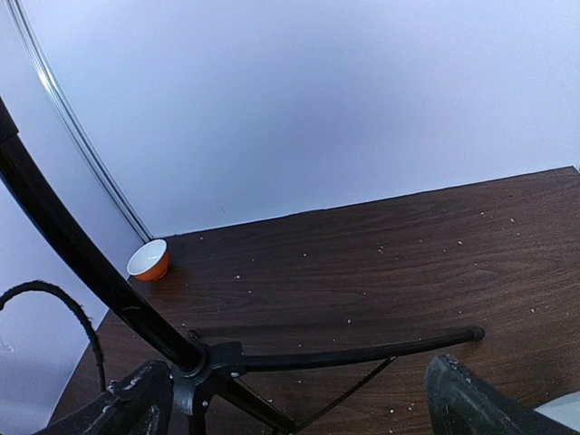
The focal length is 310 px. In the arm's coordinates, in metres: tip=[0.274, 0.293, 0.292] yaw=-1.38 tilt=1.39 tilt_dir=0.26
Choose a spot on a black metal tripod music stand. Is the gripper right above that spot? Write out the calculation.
Black metal tripod music stand: pixel (198, 369)
Spot straight below the gripper: below the image
Offset right in the image: about -0.116 m
Offset up in the image: about 0.063 m
Image right, in the arm's axes = (cos(yaw), sin(yaw)) = (cos(-1.38), sin(-1.38)) = (0.190, -0.982)
Image up, in the arm's axes = (-sin(yaw), cos(yaw)) = (0.982, 0.190)
Move = offset right * image right + offset up * image up = -0.116 * (0.190, -0.982) + 0.063 * (0.982, 0.190) = (0.040, 0.126) m
Target = tip + move = (0.274, 0.293) + (0.040, 0.126) = (0.314, 0.419) m
Distance to move = sqrt(0.040^2 + 0.126^2) = 0.132 m
Lined up (within 0.02 m)? 0.132 >= 0.02, so no
